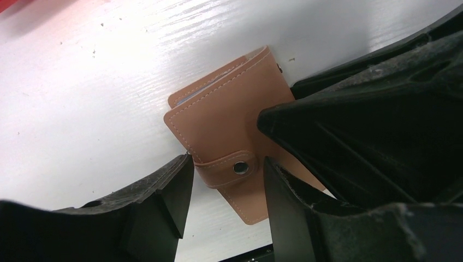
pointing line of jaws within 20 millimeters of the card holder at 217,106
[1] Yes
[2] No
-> 2
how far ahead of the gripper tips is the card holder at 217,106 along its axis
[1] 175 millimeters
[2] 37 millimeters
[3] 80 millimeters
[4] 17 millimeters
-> 4
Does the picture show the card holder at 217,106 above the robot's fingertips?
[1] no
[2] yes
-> 2
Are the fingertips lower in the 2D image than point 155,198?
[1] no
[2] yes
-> 1
